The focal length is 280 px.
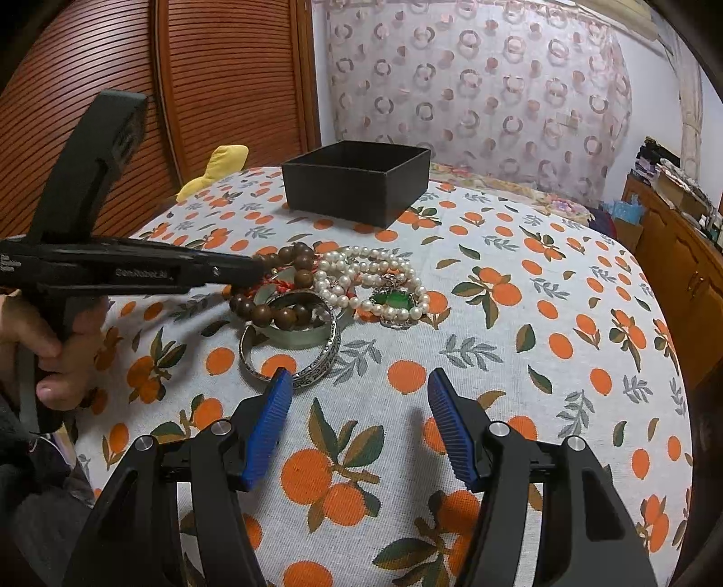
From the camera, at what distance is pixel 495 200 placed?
31.9 cm

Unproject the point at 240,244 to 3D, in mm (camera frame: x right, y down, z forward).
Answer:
(-119, -59, 255)

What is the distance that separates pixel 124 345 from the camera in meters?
0.17

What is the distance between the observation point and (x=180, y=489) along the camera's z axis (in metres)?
0.10

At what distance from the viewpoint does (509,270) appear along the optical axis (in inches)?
8.30

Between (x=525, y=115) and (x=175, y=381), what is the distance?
7.215 ft

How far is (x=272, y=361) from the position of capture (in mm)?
157

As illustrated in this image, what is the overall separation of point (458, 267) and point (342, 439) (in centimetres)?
15.8

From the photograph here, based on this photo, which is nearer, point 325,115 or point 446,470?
point 446,470

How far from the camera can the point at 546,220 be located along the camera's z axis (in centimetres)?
28.5

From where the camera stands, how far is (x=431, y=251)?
0.23 meters

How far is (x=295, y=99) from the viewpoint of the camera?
1.05 metres

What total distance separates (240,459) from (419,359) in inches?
4.48

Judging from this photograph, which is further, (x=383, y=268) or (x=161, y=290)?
(x=383, y=268)

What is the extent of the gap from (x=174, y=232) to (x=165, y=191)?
65.0 cm

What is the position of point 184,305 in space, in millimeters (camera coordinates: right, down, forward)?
(-144, 0, 196)

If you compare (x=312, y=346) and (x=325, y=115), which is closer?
(x=312, y=346)
